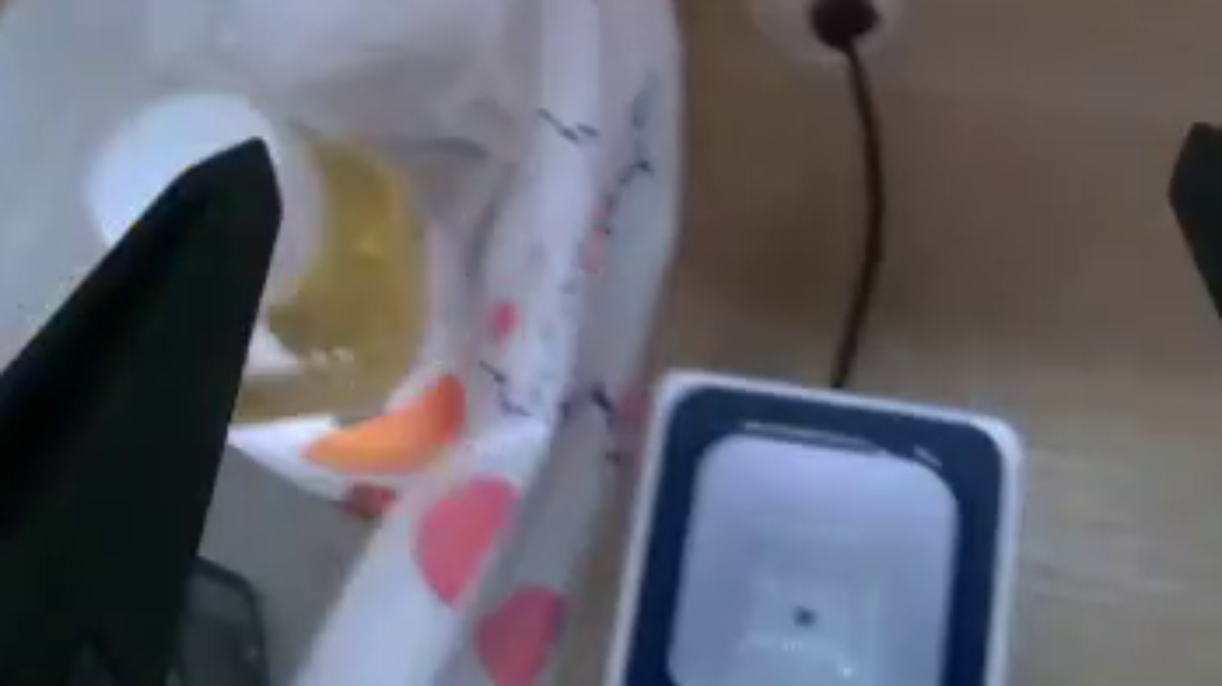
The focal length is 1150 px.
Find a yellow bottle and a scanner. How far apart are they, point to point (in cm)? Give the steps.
Yellow bottle: at (316, 236), depth ≈ 23.8 cm
Scanner: at (810, 586), depth ≈ 28.5 cm
Difference in the image plane ≈ 14.1 cm
Depth difference = 28.5 − 23.8 = 4.7 cm
Straight-line distance = √(difference in the image plane² + depth difference²) = √(14.1² + 4.7²) = 14.9 cm
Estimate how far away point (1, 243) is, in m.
0.304
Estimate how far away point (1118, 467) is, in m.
0.352
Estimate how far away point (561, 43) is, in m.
0.294
